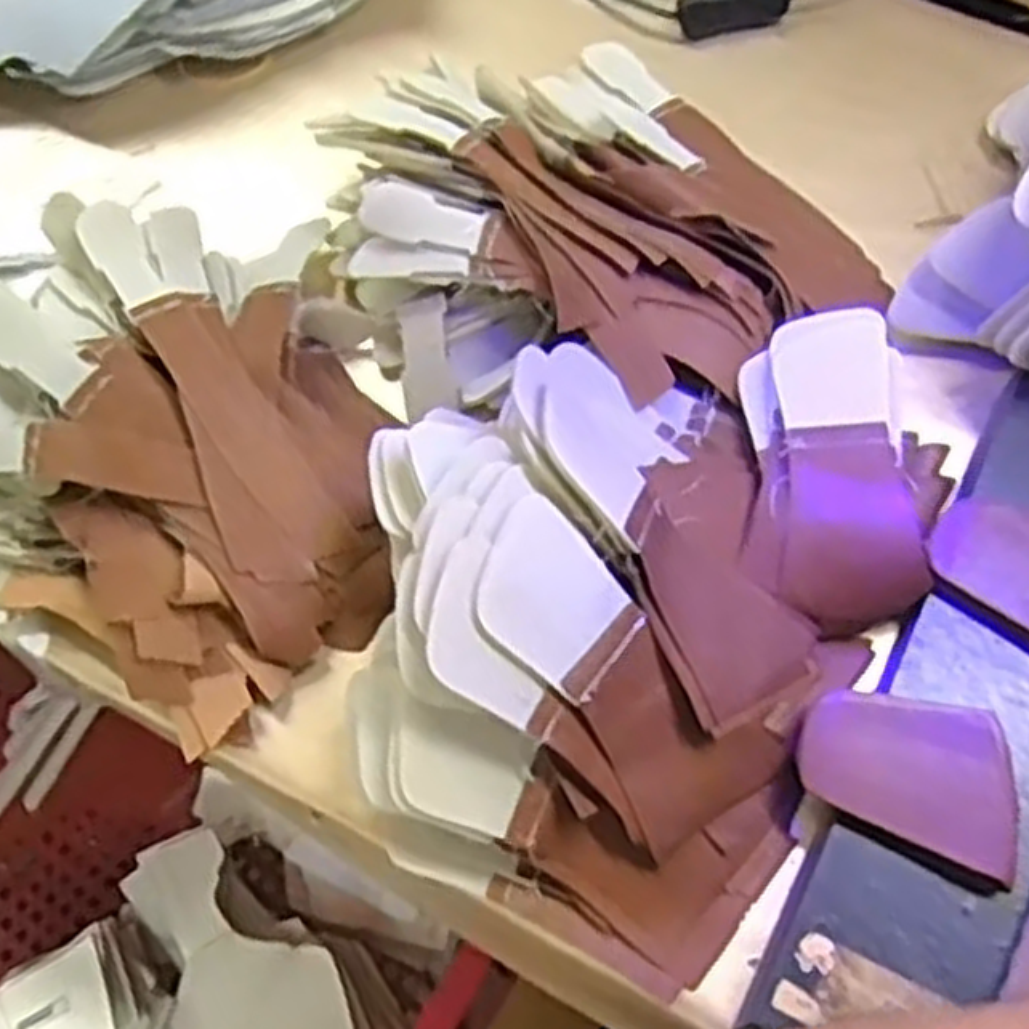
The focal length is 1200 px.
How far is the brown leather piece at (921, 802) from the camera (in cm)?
45.3
